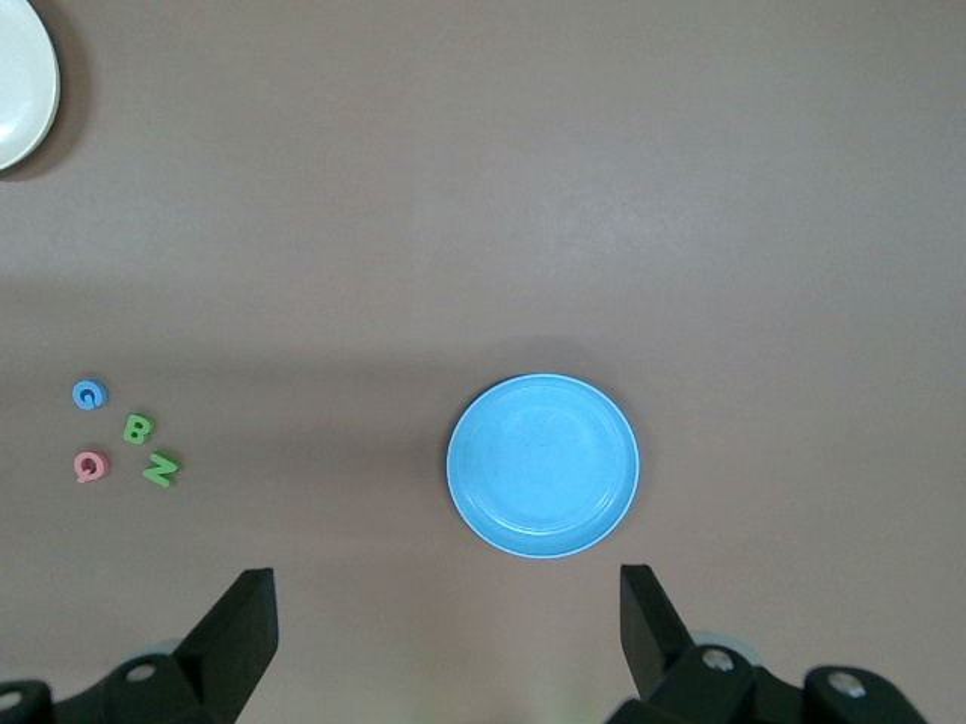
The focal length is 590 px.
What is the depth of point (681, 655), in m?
0.11
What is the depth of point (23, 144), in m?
0.57
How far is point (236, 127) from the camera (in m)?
0.58
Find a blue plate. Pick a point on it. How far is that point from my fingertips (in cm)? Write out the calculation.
Where the fingertips would meet: at (447, 577), depth ~ 16.4 cm
Blue plate: at (541, 460), depth ~ 61.9 cm
Ahead = object depth - fingertip depth = 61.9 - 16.4 = 45.5 cm
Right of the fingertips ~ 6.9 cm
Down from the fingertips ~ 4.2 cm
Distance = sqrt(ahead**2 + right**2 + down**2) = sqrt(45.5**2 + 6.9**2 + 4.2**2) = 46.2 cm
